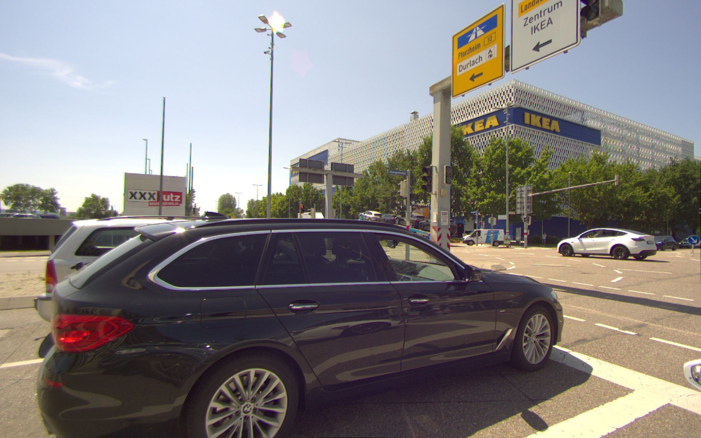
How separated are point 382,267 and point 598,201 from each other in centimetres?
6068

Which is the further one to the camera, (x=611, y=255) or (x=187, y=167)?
(x=187, y=167)

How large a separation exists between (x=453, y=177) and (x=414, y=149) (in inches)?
712

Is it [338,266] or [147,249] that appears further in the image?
[338,266]

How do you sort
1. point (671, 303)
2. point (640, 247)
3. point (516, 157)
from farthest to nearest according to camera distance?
point (516, 157) → point (640, 247) → point (671, 303)

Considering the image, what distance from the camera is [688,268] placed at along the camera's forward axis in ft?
42.2

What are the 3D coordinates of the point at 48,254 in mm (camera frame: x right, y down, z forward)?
(-3483, 367, 4107)

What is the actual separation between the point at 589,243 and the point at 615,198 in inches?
1451

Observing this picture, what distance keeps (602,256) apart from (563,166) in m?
42.0

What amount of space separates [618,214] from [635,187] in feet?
25.3

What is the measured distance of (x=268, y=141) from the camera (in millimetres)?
23264

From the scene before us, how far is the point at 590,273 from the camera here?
36.6 feet

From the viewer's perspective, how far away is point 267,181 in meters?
23.2

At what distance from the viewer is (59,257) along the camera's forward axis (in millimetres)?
4099

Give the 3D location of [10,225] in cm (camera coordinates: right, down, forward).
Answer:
(-2581, 30, 2708)

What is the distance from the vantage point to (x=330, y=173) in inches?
1123

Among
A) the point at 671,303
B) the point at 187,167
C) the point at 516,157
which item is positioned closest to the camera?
the point at 671,303

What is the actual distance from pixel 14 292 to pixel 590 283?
39.9ft

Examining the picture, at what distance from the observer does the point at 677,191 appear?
6635 centimetres

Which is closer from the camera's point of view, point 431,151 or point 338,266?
point 338,266

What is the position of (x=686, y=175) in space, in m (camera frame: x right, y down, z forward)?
(63.66, -8.48, 68.68)

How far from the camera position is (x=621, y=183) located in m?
50.9

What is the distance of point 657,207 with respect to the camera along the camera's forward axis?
56.1 metres
